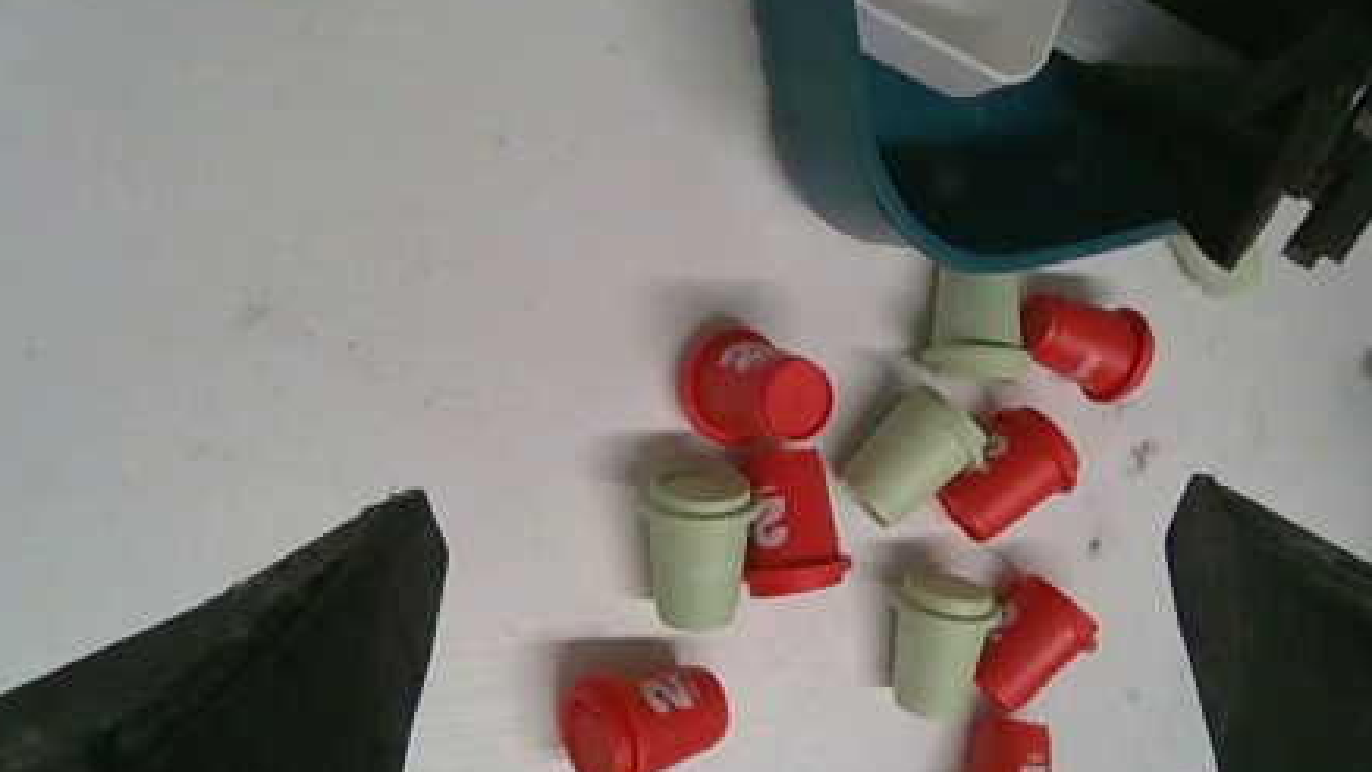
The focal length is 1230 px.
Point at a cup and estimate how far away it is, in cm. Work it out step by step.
Position in the image: (632, 726)
Edge pixels: (563, 737), (726, 731)
Size in pixels = √((726 - 563)² + (737 - 731)²) = 163 px
Real size ≈ 4.9 cm
Depth = focal length × real size / size in pixels = 1230 × 4.9 / 163 = 37.0 cm
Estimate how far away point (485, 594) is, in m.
0.360
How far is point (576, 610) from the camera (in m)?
0.374
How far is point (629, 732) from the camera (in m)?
0.349
